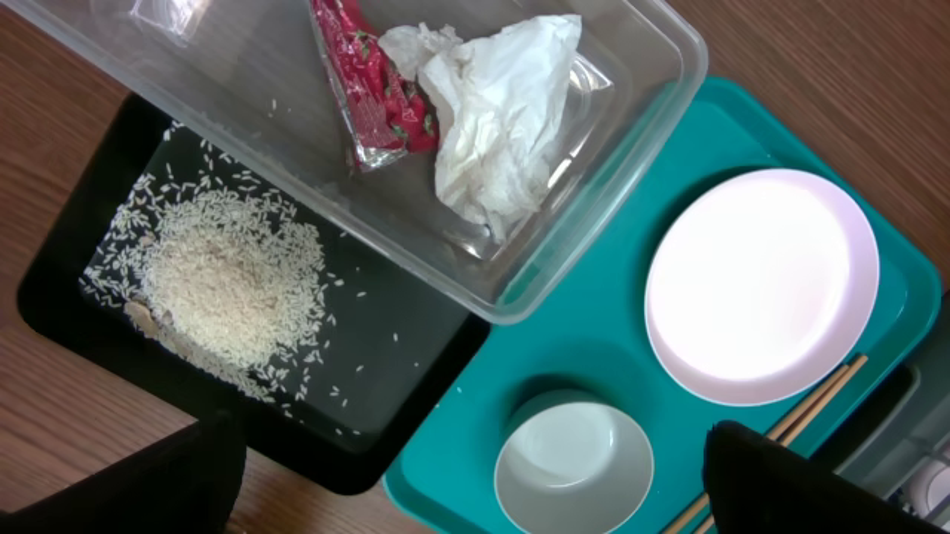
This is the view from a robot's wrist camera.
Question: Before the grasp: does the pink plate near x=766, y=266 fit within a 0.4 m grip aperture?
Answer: yes

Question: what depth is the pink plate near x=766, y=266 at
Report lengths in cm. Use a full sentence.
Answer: The camera is separated from the pink plate near x=766, y=266 by 38.1 cm.

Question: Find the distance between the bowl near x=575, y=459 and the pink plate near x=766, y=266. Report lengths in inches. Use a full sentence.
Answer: The straight-line distance between the bowl near x=575, y=459 and the pink plate near x=766, y=266 is 8.7 in.

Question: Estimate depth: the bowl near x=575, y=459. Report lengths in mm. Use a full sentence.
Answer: From the lens, the bowl near x=575, y=459 is about 407 mm away.

